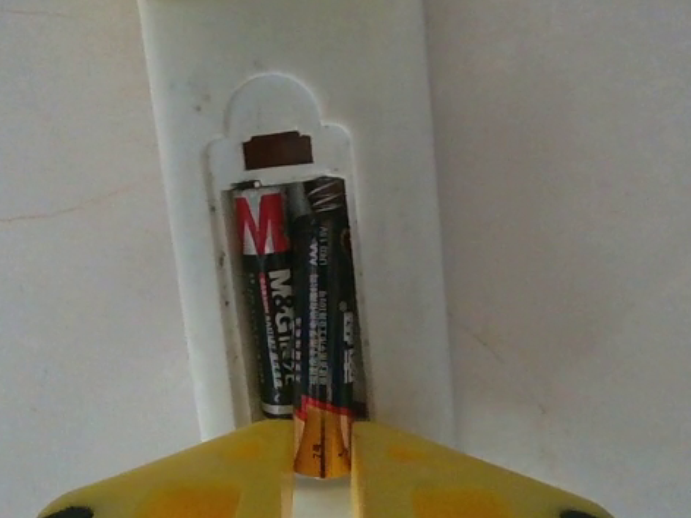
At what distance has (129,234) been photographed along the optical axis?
4.82 inches

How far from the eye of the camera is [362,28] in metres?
0.085

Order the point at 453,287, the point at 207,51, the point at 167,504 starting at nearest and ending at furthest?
the point at 167,504 < the point at 207,51 < the point at 453,287

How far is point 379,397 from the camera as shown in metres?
0.096

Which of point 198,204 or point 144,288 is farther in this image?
point 144,288

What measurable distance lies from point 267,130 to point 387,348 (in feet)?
0.132

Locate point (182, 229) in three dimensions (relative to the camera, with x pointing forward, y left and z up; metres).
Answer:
(0.097, 0.028, 0.005)

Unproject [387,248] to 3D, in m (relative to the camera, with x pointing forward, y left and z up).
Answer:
(0.092, -0.007, 0.002)

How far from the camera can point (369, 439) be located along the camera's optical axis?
0.272ft

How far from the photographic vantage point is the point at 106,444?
13.5 centimetres

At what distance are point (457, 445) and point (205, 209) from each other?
0.067 meters

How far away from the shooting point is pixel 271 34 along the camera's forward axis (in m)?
0.086

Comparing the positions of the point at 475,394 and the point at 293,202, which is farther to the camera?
the point at 475,394

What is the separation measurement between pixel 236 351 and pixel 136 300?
3.8 centimetres

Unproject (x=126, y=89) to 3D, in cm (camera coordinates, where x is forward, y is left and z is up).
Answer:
(11.6, 4.5, 3.5)

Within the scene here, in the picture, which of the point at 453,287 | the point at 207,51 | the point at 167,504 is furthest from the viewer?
the point at 453,287

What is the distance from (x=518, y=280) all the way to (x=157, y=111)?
7.1 centimetres

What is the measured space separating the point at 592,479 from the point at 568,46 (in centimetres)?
7.9

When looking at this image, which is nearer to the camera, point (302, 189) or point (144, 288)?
point (302, 189)

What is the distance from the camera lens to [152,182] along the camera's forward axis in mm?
119

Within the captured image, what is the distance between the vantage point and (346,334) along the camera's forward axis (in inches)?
3.71

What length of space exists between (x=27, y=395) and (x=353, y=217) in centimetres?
10.0

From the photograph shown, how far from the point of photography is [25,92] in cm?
12.1
